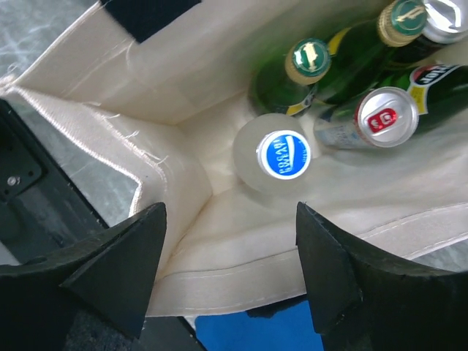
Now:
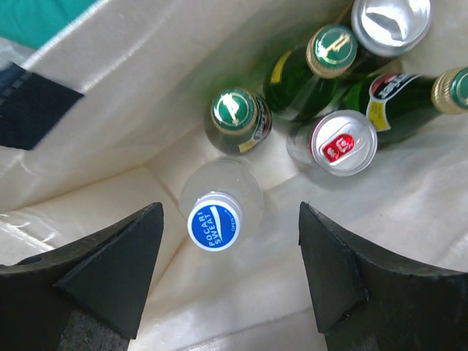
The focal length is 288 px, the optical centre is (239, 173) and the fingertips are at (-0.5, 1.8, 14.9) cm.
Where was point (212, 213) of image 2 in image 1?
[287, 142]
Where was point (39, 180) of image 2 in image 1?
[126, 84]
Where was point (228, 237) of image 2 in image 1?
[298, 167]
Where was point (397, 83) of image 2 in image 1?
[441, 70]
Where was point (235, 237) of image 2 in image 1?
[303, 169]
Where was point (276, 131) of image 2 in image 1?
[307, 113]
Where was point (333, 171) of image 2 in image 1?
[374, 141]
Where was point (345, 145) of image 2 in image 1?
[388, 118]
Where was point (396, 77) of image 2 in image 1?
[439, 66]
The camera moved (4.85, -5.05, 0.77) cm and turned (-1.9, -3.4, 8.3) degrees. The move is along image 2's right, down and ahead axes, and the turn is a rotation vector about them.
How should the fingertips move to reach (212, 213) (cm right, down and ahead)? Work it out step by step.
Same point in image 1: (287, 142)
Lens distortion: small
Without the rotation = (287, 142) rotated by (1.9, 3.4, -8.3) degrees = (299, 124)
Parallax in y = 124 - 213 = -89 px
Pixels from centre = 124 - 173 = -49 px
Depth = (focal length * move down - pixels from centre * move ahead) / parallax = (288 * (-5.05) - (-49) * 0.77) / (-89) = (-1454.4 - (-37.73)) / (-89) = -1416.67 / (-89) = 15.9 cm
Right of the camera = (x - centre x) * depth / focal length = (212 - 239) * 15.9 / 288 = -1.5 cm
Down from the camera = (y - centre y) * depth / focal length = (213 - 173) * 15.9 / 288 = 2.2 cm
From the fingertips = (right, down, depth) - fingertips = (-1.5, 2.2, 15.9) - (-0.5, 1.8, 14.9) = (-1.0, 0.4, 1.0) cm
Between the fingers? yes
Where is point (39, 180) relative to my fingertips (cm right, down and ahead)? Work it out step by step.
Same point in image 1: (126, 84)
Lens distortion: small
Without the rotation = (126, 84) rotated by (1.9, 3.4, -8.3) degrees = (132, 91)
Parallax in x = 132 - 39 = 93 px
Pixels from centre = 132 - 239 = -107 px
Depth = (focal length * move right - pixels from centre * move ahead) / parallax = (288 * 4.85 - (-107) * 0.77) / 93 = (1396.8 - (-82.39)) / 93 = 1479.19 / 93 = 15.9 cm
Right of the camera ~ -11.2 cm
Down from the camera ~ 0.4 cm
From the fingertips = (right, down, depth) - fingertips = (-11.2, 0.4, 15.9) - (-0.5, 1.8, 14.9) = (-10.7, -1.4, 1.0) cm
Between the fingers? no
